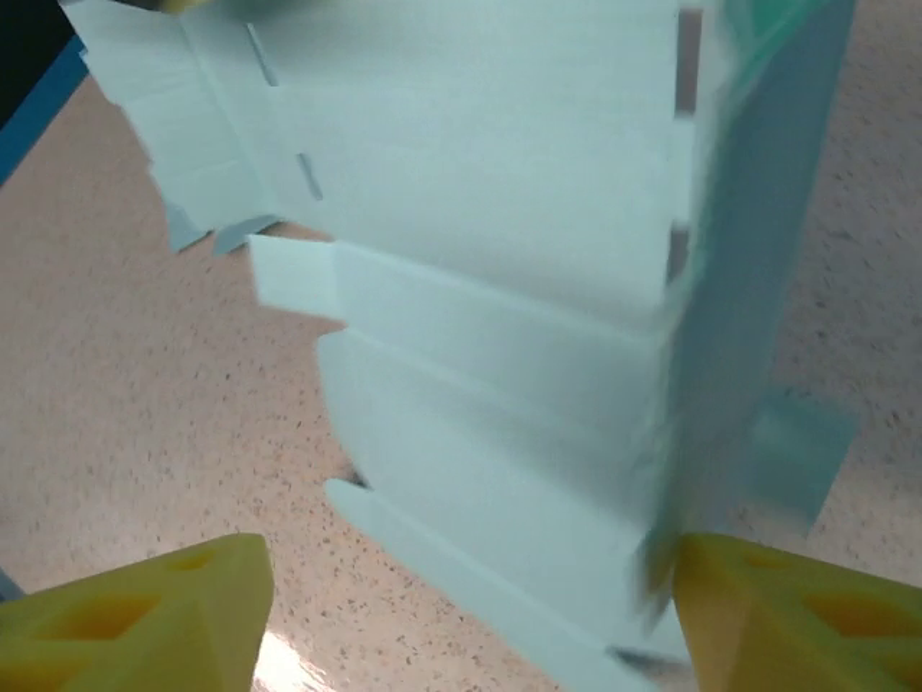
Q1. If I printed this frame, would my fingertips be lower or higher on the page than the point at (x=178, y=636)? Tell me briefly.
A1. In the frame, the fingertips appear higher than the point at (x=178, y=636).

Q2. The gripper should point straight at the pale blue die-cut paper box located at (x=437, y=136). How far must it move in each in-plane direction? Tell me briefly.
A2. Just 0.4 inches left and 2.1 inches up.

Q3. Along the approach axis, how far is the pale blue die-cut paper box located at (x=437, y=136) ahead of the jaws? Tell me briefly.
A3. Something like 4.8 inches.

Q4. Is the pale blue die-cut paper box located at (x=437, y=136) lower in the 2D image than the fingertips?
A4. No.

